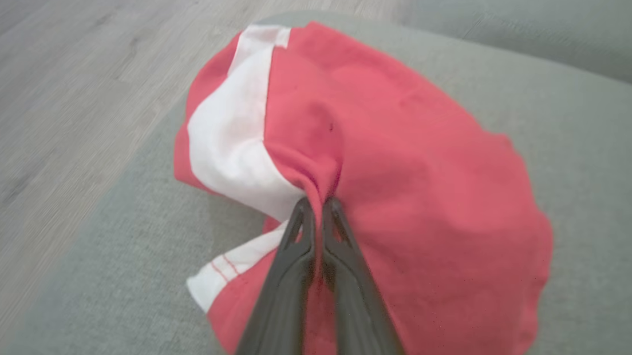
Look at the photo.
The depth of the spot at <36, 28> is 81.9 centimeters.
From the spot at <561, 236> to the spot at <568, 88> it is 13.5 centimeters.
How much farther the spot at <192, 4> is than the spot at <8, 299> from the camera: 46.0 centimeters.
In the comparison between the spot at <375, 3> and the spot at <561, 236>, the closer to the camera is the spot at <561, 236>.
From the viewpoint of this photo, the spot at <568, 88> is 20.9 centimeters away.
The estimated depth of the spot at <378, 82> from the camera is 18.1 centimeters.
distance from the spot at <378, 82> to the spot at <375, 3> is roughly 90.8 centimeters
